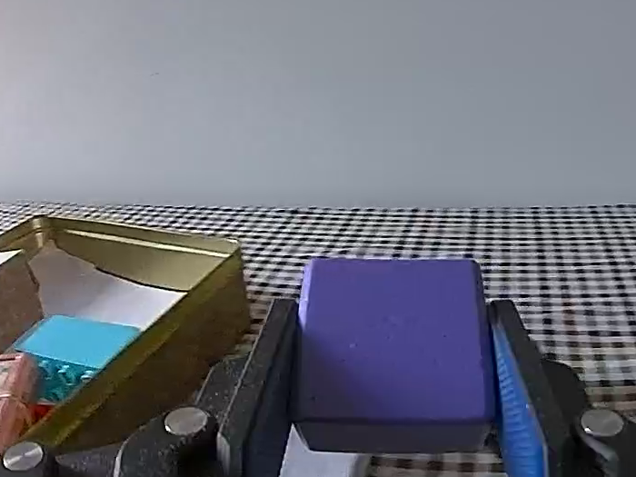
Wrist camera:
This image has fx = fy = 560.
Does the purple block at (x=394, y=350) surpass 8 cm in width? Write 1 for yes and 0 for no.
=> 0
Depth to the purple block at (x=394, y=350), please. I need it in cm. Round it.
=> 10 cm
